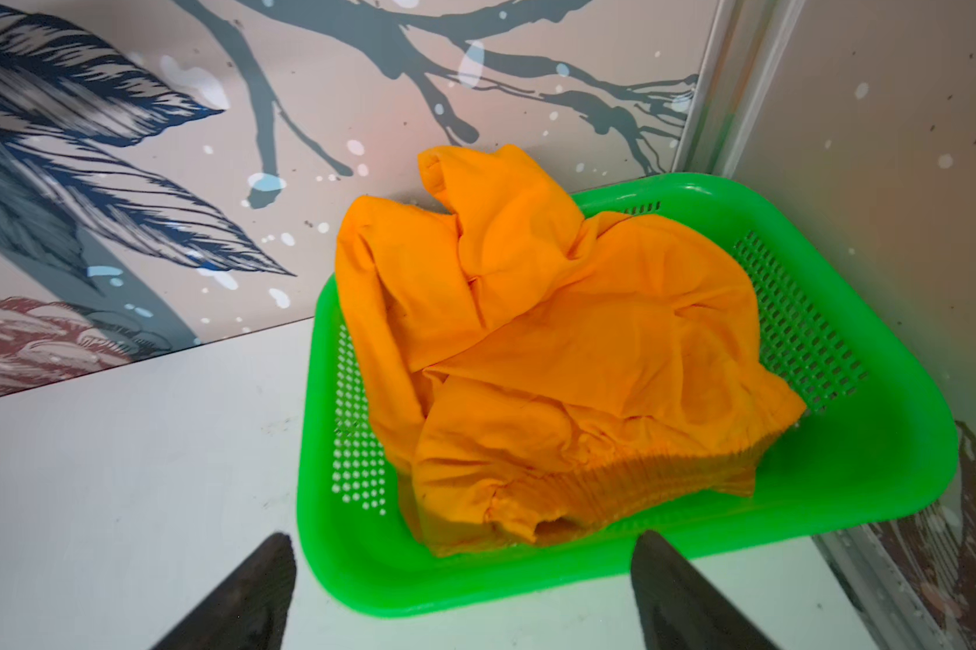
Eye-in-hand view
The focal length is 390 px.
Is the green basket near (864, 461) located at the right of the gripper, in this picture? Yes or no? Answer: Yes.
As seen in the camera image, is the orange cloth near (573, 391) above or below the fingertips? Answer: Above.
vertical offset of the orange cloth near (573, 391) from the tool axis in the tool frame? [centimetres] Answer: Down by 8.8 cm.
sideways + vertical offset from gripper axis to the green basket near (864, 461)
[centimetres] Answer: Right by 23.5 cm, down by 8.2 cm.
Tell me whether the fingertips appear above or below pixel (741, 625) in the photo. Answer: Above.
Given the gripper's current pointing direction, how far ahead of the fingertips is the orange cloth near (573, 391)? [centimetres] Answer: Approximately 18.1 cm.
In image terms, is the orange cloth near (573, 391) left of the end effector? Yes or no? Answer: No.
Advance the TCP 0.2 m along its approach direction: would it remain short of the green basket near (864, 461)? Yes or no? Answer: No.
